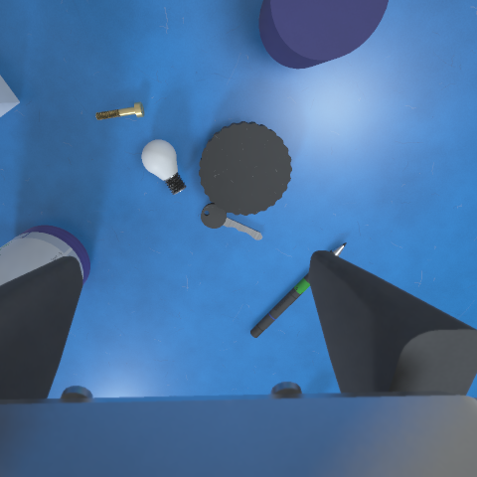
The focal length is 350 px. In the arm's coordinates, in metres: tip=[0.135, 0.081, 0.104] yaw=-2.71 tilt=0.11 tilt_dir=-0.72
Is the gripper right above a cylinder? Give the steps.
Cylinder: pixel (316, 29)
Where the gripper would land: (210, 179)
Gap right in the picture ≈ 0.053 m
Gap up in the picture ≈ 0.079 m
Picture right, in the arm's axes = (cos(yaw), sin(yaw)) = (cos(-2.71), sin(-2.71)) = (-0.908, -0.418)
Picture up, in the arm's axes = (-sin(yaw), cos(yaw)) = (0.418, -0.908)
Move = gap right * picture right + gap up * picture up = 0.053 * (-0.908, -0.418) + 0.079 * (0.418, -0.908) = (-0.015, -0.094) m
Target = tip + move = (0.135, 0.081) + (-0.015, -0.094) = (0.120, -0.013) m
Length of the move = sqrt((-0.015)^2 + (-0.094)^2) = 0.095 m
Lined up (within 0.02 m)? 0.095 >= 0.02, so no
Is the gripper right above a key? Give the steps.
Key: pixel (222, 219)
Where the gripper would land: (210, 179)
Gap right in the picture ≈ 0.007 m
Gap up in the picture ≈ -0.032 m
Picture right, in the arm's axes = (cos(yaw), sin(yaw)) = (cos(-2.71), sin(-2.71)) = (-0.908, -0.418)
Picture up, in the arm's axes = (-sin(yaw), cos(yaw)) = (0.418, -0.908)
Move = gap right * picture right + gap up * picture up = 0.007 * (-0.908, -0.418) + (-0.032) * (0.418, -0.908) = (-0.020, 0.026) m
Target = tip + move = (0.135, 0.081) + (-0.020, 0.026) = (0.115, 0.107) m
Length of the move = sqrt((-0.020)^2 + 0.026^2) = 0.033 m
Lined up (within 0.02 m)? 0.033 >= 0.02, so no
